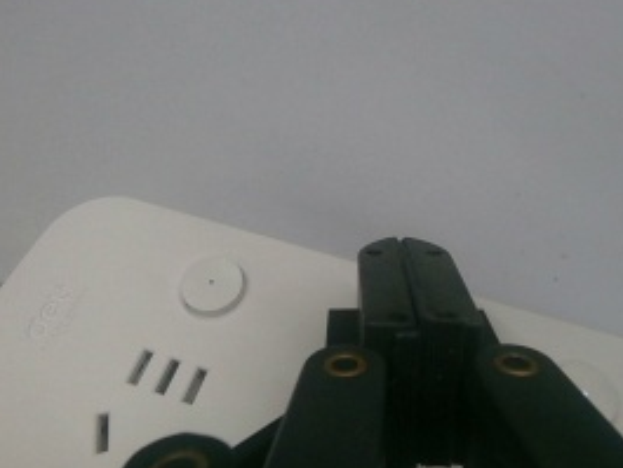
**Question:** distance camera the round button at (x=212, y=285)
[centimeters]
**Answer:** 11.6 centimeters

